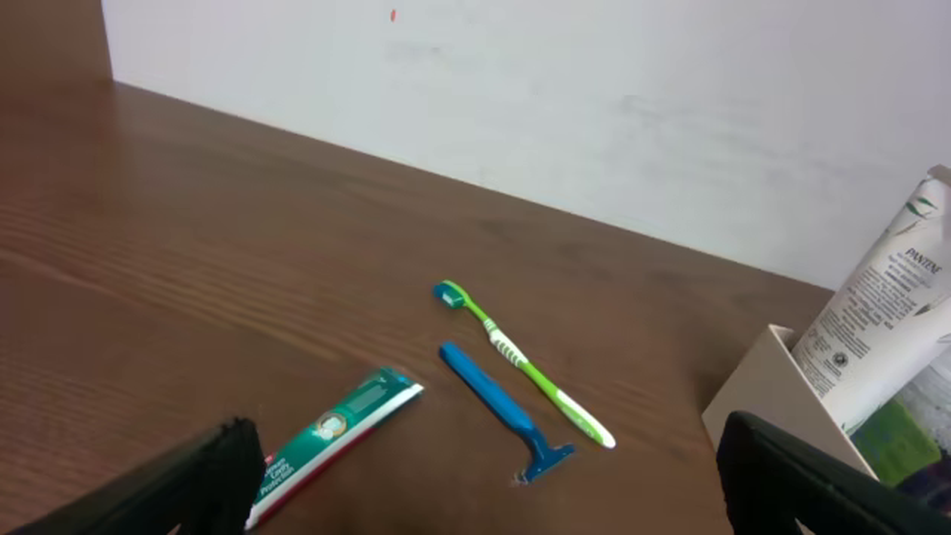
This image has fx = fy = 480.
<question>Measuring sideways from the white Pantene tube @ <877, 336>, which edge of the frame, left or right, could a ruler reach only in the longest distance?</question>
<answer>Left</answer>
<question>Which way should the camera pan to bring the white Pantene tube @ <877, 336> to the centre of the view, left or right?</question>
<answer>Right</answer>
